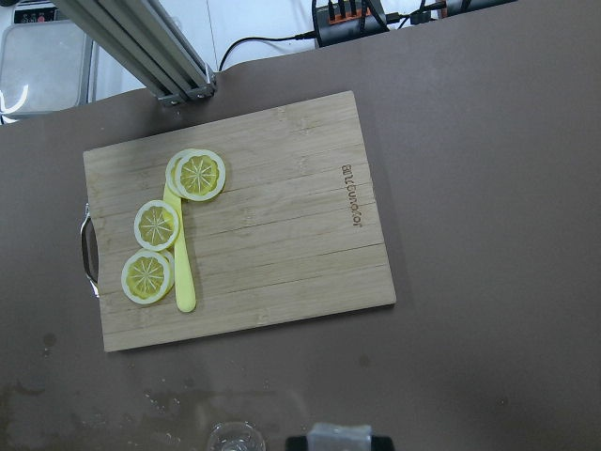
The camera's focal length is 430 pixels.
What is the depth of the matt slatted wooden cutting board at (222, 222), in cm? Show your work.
Physical size ≈ 32.1 cm
Edge pixels: (98, 244), (374, 197)
Apparent size = √((374 - 98)² + (244 - 197)²) = 280 px
Distance from the camera = focal length · physical size / apparent size = 430 · 32.1 / 280 = 49.3 cm
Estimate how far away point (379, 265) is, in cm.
45.7
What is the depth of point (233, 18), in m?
0.648
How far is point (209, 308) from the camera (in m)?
0.478
